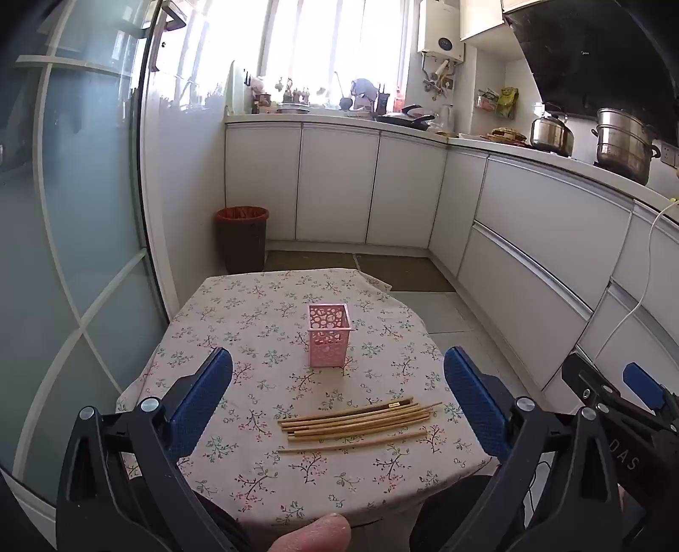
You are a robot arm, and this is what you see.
To grasp the pink perforated plastic holder, what opening width is needed?
=> 68 mm
What's your best estimate of how long the pink perforated plastic holder is?
=> 121 mm
